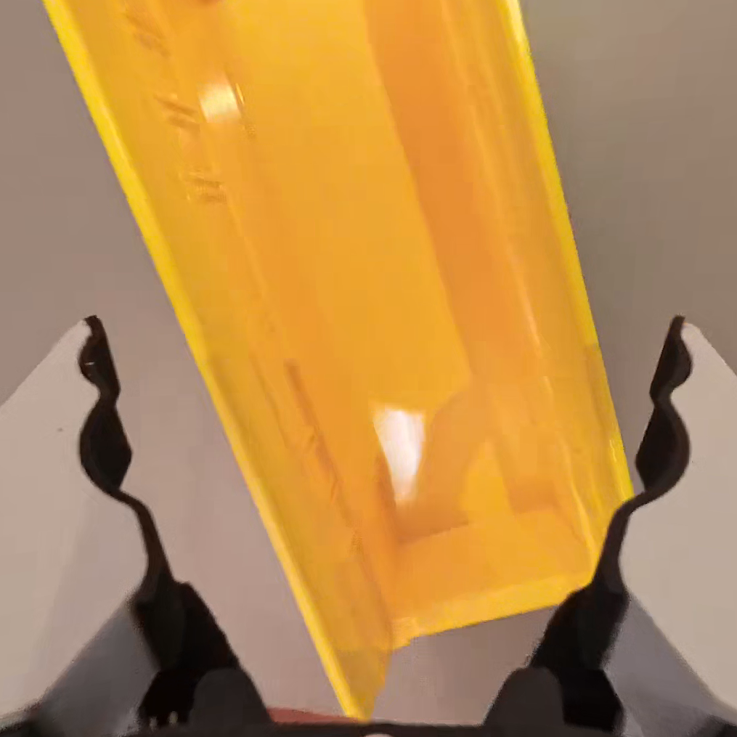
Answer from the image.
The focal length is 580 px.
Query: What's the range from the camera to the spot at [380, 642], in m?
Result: It's about 0.237 metres away.
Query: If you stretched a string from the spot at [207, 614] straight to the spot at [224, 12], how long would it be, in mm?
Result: Around 355 millimetres.
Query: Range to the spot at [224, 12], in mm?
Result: I'd estimate 234 millimetres.
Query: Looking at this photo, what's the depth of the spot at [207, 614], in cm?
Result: Approximately 40.1 centimetres.
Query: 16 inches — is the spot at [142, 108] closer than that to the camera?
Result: yes
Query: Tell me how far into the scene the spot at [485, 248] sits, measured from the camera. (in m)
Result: I'd estimate 0.251 metres.
